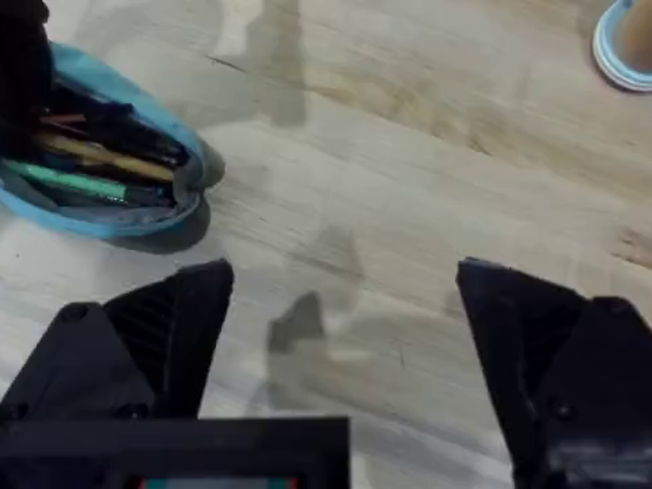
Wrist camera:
> Which would the camera see as farther away: point column 440, row 200 or point column 99, row 222?
point column 440, row 200
> Need depth of point column 436, row 212 from the camera. Give it in centimetres. Just the number.
39.9
> How far from the camera would you say the green pen at column 63, row 182 is? Give it in centimetres. Just the number.
36.8
> What is the distance between the camera and the yellow pen at column 105, row 158? Give it in centimetres. Just the number.
37.5
> Work out how far the yellow pen at column 105, row 158 is from the green pen at column 63, row 182. Give it in centimetres. Just the number.
3.4
> Looking at this photo, what's the depth of point column 447, row 117? Give it in centimetres. Just the number.
41.1
> How much distance separates the camera from point column 334, row 371? Give it in centimetres. Just the number.
38.2
> the depth at point column 470, row 25? Give it in centimetres. Just the number.
42.4
